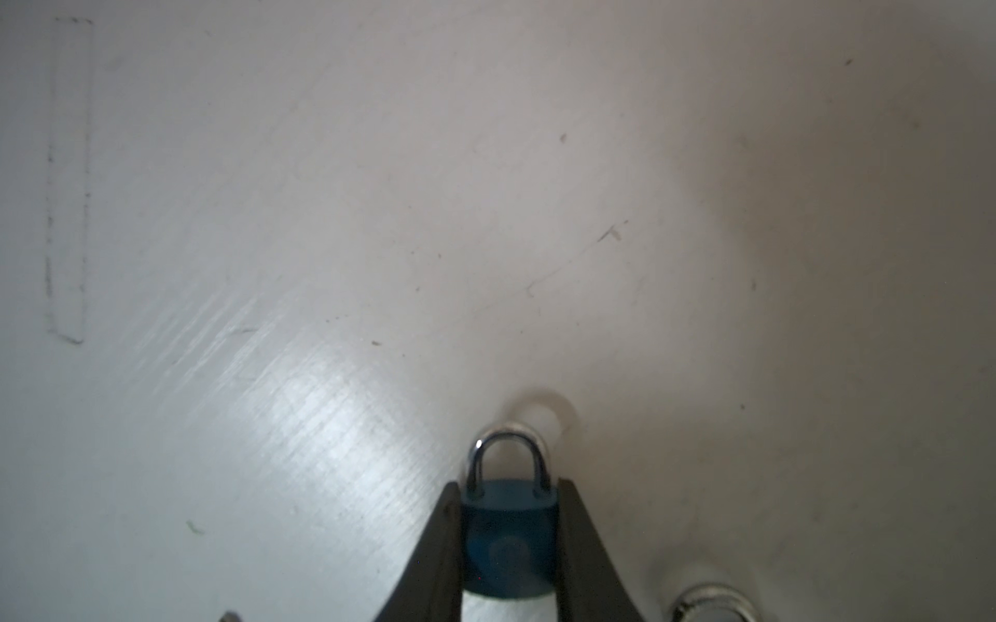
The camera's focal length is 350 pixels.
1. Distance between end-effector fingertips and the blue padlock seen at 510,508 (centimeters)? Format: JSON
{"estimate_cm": 1.2}
